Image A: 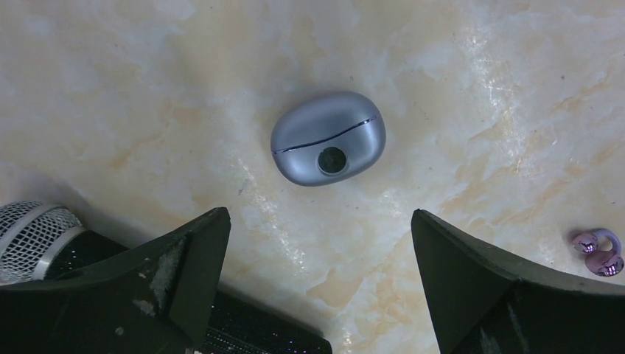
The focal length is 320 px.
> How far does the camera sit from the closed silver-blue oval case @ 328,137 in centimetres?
Roughly 16.4 centimetres from the viewpoint.
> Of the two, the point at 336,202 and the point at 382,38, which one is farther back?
The point at 336,202 is deeper.
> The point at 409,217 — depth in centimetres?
Around 20.7 centimetres.
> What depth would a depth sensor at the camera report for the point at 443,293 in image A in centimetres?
It's 10.9 centimetres away.
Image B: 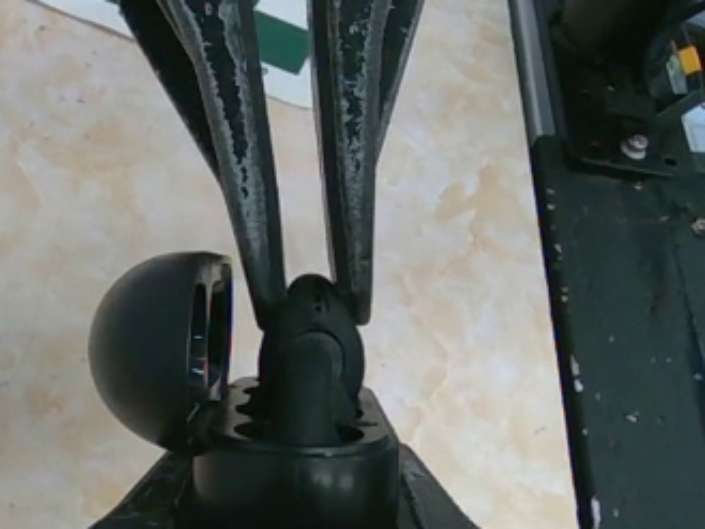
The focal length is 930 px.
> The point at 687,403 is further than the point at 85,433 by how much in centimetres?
Something like 7.5 centimetres.
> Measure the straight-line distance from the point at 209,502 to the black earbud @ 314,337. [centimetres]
Around 2.9 centimetres.
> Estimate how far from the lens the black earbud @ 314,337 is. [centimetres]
The camera is 12.2 centimetres from the black earbud @ 314,337.
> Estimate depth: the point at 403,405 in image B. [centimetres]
Close to 37.0 centimetres.
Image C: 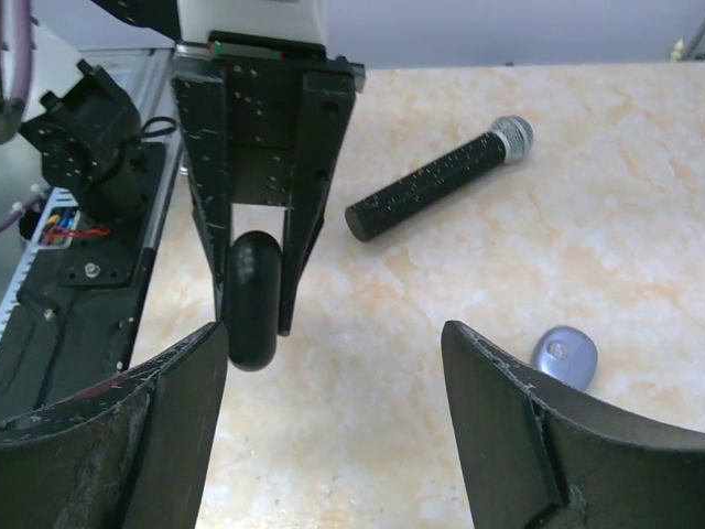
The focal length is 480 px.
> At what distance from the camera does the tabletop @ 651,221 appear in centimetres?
Roughly 49.7 centimetres.
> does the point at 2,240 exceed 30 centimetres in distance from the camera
Yes
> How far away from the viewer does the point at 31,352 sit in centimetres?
Looks like 40.8 centimetres.
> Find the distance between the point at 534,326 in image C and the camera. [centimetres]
About 42.7 centimetres from the camera.
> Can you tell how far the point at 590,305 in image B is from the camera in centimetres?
I'd say 42.6 centimetres.
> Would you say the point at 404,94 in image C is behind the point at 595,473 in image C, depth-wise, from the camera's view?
Yes
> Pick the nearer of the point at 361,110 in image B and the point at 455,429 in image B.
Should be the point at 361,110 in image B.
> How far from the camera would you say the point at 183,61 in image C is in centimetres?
The depth is 18.8 centimetres.
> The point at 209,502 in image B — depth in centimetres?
The camera is 10.0 centimetres from the point at 209,502 in image B.
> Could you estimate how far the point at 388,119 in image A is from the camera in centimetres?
It's roughly 18.7 centimetres from the lens.
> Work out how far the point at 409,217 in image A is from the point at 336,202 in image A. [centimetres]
Just about 4.8 centimetres.
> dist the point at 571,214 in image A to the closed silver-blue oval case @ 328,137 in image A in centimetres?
Roughly 16.6 centimetres in a straight line.
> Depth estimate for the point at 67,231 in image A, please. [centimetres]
Somewhere near 19.2 centimetres.
